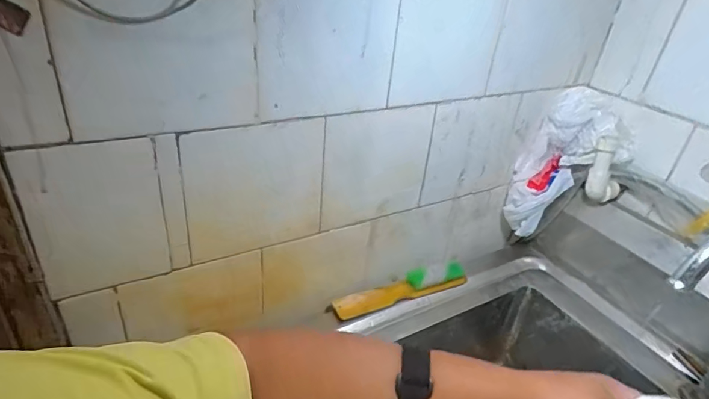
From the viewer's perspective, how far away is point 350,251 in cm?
58.1

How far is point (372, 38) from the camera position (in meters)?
0.446

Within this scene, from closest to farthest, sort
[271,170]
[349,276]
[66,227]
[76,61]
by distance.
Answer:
[76,61] → [66,227] → [271,170] → [349,276]

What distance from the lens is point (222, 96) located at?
1.316 ft

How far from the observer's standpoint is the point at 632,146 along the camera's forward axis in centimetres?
61.5

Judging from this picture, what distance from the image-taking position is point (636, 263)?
0.619 metres

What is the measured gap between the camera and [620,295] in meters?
0.635

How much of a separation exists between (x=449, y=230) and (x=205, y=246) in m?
0.359

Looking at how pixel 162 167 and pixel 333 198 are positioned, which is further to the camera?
pixel 333 198

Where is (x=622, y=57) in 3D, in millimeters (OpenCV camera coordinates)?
(378, -201, 618)

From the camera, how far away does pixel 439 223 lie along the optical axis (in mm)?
642

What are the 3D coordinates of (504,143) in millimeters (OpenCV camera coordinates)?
(216, -81, 633)

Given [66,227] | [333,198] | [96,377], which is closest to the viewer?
[96,377]

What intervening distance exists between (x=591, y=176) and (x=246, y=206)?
481mm

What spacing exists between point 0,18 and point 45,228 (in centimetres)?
17.1

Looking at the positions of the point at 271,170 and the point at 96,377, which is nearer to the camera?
the point at 96,377

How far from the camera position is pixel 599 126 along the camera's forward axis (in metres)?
0.609

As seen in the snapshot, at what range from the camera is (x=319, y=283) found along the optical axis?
1.875ft

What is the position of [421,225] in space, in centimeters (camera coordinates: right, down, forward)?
(9.5, 3.7, 62.5)

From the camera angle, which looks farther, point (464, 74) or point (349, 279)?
point (349, 279)

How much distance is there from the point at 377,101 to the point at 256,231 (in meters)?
0.199

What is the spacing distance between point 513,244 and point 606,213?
15.3 centimetres

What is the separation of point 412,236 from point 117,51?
0.426m
